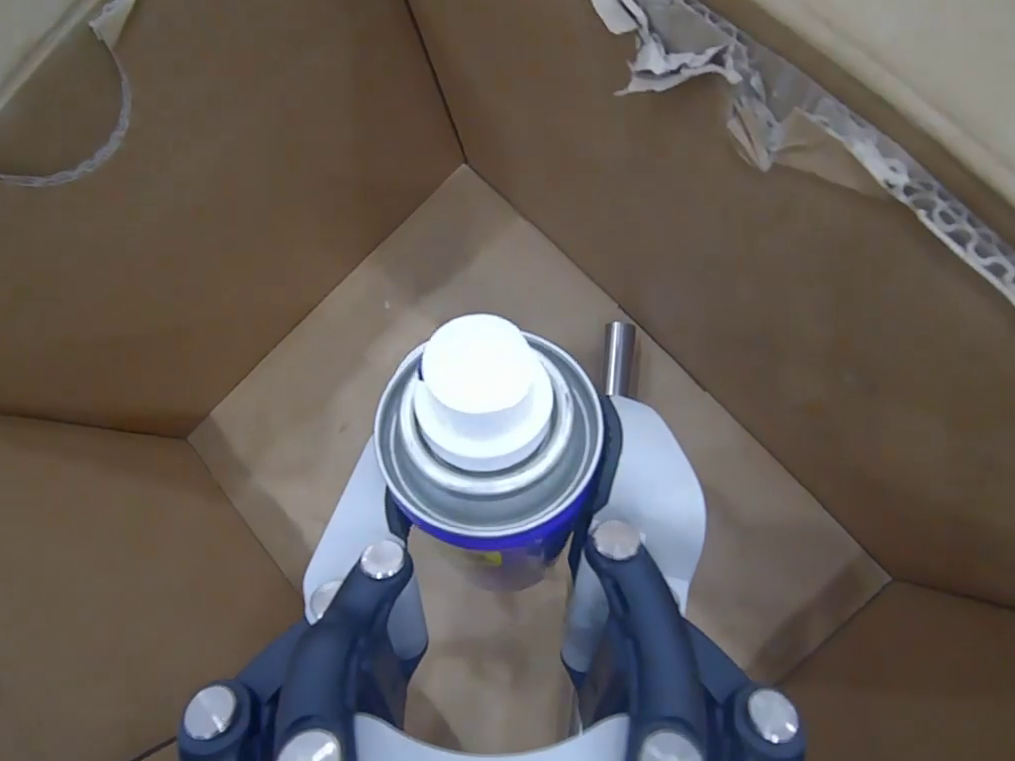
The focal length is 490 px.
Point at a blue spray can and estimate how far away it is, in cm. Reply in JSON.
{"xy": [487, 449], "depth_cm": 8.0}
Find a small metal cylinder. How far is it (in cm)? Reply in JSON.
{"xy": [620, 358], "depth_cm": 22.0}
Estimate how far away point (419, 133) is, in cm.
21.5
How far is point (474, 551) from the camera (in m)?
0.093
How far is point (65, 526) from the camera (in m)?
0.174
